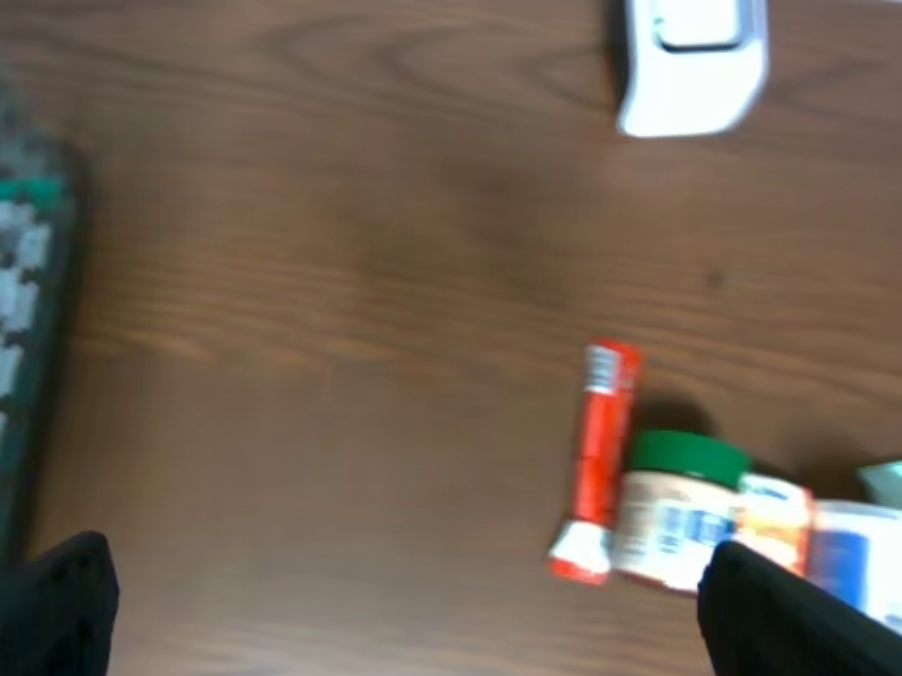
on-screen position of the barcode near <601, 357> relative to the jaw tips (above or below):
Above.
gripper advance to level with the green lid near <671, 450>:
22.5 centimeters.
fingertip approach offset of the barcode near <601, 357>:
30.6 centimeters.
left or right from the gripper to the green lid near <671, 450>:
Right.
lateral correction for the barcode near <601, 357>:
Right.
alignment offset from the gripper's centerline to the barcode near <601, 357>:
Right by 12.2 centimeters, down by 11.6 centimeters.
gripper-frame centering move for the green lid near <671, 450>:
Right by 14.3 centimeters, down by 13.5 centimeters.
